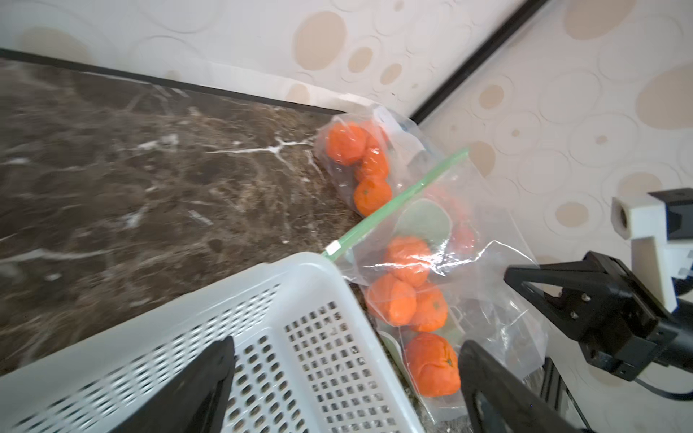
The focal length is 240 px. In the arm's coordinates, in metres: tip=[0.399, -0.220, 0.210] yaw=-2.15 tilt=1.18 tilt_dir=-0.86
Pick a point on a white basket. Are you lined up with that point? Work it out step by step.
White basket: pixel (300, 262)
Going straight down, the gripper lands at: (226, 382)
Offset right in the picture ≈ 0.016 m
Offset up in the picture ≈ 0.078 m
Picture right, in the arm's axes = (cos(yaw), sin(yaw)) = (cos(-2.15), sin(-2.15)) = (-0.547, -0.837)
Picture up, in the arm's axes = (-sin(yaw), cos(yaw)) = (0.837, -0.547)
Move = offset right × picture right + offset up × picture up = 0.016 × (-0.547, -0.837) + 0.078 × (0.837, -0.547) = (0.057, -0.056) m
Goal = tip + move = (0.399, -0.220) + (0.057, -0.056) = (0.456, -0.276) m
Length of the move = √(0.057² + (-0.056)²) = 0.080 m
Lined up (within 0.02 m)? 0.080 ≥ 0.02, so no
